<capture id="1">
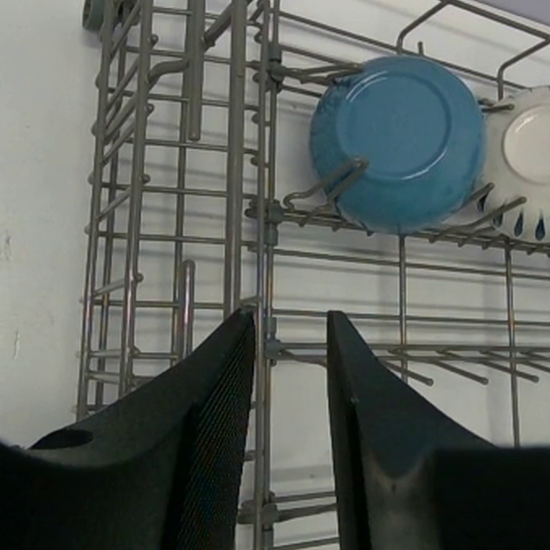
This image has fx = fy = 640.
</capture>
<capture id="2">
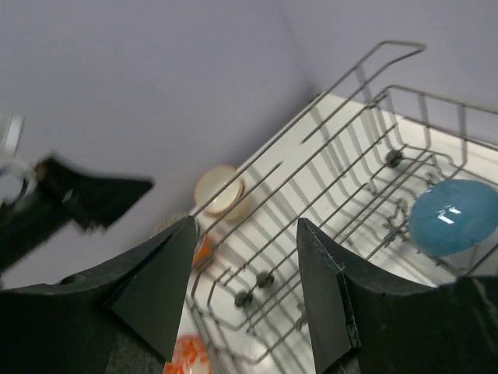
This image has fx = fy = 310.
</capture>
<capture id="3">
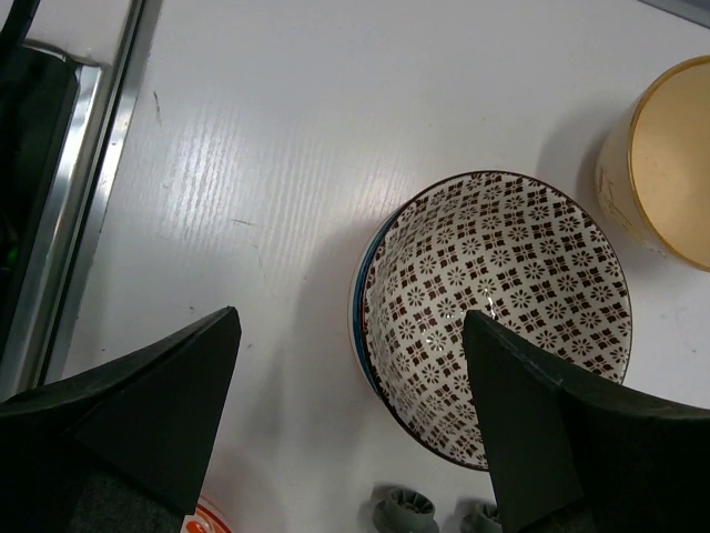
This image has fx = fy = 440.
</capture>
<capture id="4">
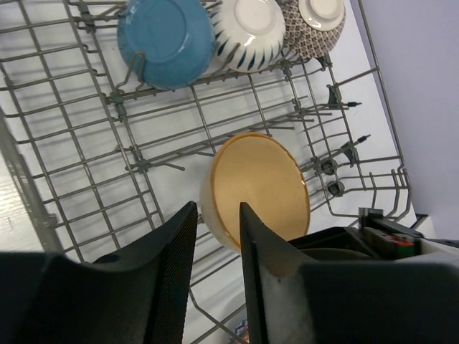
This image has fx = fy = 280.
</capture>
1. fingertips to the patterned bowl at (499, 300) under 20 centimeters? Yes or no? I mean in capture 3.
Yes.
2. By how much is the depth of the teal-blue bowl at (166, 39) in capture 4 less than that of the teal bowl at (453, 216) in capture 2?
4.9 centimeters.
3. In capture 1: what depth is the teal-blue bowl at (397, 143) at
37.6 centimeters.
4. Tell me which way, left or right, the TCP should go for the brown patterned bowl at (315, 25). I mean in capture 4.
Right.
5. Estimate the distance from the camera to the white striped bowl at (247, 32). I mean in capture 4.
35.3 centimeters.
